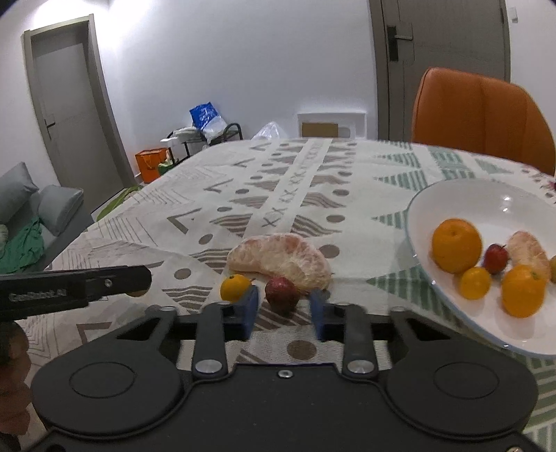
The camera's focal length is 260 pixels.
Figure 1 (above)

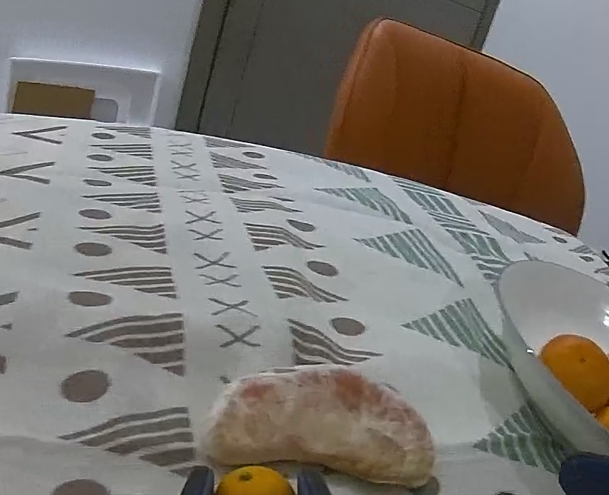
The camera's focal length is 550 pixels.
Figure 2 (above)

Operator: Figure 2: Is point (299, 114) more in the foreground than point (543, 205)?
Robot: no
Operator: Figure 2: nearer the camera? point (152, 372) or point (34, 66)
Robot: point (152, 372)
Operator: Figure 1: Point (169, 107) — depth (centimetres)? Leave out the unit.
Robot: 193
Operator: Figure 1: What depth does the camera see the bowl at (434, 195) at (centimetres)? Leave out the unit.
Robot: 21
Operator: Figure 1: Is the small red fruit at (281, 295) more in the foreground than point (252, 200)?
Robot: yes
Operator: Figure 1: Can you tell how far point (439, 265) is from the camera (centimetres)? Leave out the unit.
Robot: 17
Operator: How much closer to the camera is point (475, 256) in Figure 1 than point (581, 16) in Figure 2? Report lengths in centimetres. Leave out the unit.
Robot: 111
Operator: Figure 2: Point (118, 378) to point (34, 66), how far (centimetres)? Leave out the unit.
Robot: 154
